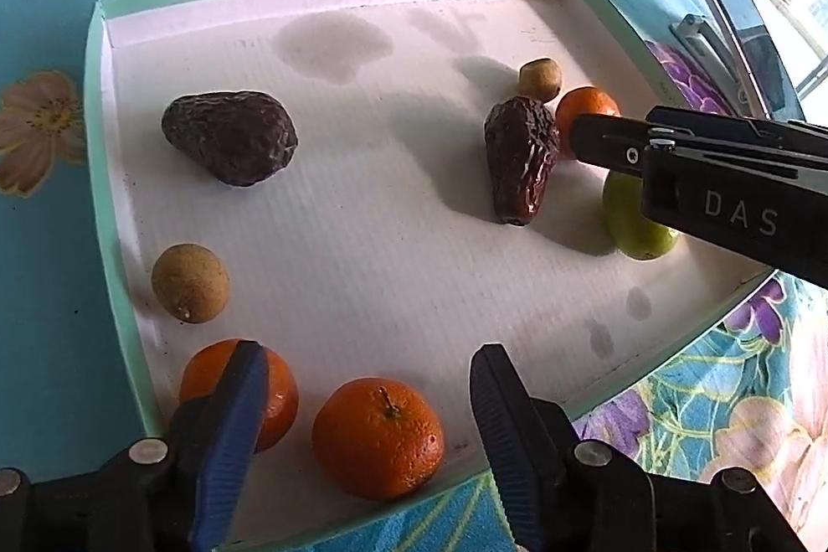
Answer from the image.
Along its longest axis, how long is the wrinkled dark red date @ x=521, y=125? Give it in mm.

53 mm.

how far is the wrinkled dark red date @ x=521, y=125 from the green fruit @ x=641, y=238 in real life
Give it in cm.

7.2 cm.

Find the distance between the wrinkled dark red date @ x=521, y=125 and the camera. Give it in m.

0.204 m.

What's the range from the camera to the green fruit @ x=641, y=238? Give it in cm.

19.9 cm.

